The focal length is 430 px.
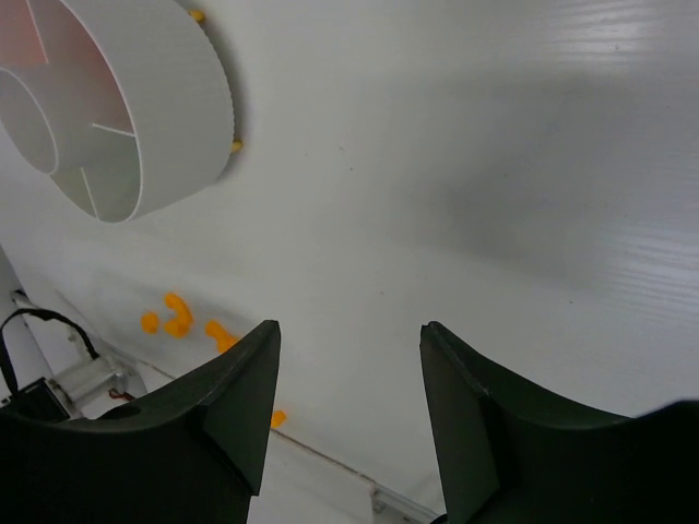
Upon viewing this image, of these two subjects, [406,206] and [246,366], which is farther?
[406,206]

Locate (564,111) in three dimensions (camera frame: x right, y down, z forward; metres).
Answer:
(0.100, -0.075, 0.206)

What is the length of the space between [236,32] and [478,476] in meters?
0.303

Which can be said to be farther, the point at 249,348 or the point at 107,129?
the point at 107,129

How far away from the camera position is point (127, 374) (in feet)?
2.209

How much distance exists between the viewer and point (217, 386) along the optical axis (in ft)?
0.288

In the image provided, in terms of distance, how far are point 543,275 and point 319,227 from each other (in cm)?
16.1

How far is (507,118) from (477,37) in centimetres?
4.2

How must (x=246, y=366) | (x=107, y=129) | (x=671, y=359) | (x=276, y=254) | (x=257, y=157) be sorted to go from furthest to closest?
(x=276, y=254) → (x=257, y=157) → (x=107, y=129) → (x=671, y=359) → (x=246, y=366)

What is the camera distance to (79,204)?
31.7cm

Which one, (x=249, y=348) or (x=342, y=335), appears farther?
(x=342, y=335)

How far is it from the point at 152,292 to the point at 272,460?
255mm

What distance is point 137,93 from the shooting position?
0.234m

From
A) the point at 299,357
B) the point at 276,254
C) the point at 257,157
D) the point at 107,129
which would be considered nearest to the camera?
the point at 107,129

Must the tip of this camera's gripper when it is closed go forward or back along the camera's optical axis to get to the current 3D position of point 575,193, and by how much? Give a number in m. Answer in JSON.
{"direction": "forward", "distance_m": 0.070}

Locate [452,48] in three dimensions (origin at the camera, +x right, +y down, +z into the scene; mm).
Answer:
(49, -113, 219)

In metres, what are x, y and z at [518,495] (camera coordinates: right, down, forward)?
(0.024, 0.034, 0.063)

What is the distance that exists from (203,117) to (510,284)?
220 millimetres

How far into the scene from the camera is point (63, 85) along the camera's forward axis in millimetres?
246

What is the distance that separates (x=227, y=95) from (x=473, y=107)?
0.165m

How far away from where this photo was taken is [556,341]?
0.857 feet

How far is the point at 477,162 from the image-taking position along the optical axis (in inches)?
9.41

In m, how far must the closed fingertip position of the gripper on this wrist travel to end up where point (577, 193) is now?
0.147

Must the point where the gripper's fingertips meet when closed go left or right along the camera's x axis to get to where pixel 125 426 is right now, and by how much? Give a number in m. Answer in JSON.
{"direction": "left", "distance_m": 0.031}

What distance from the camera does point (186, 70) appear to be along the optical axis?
0.261m

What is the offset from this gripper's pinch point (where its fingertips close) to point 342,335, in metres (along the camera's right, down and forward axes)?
(-0.010, 0.036, 0.217)

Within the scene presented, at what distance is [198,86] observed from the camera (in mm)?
267
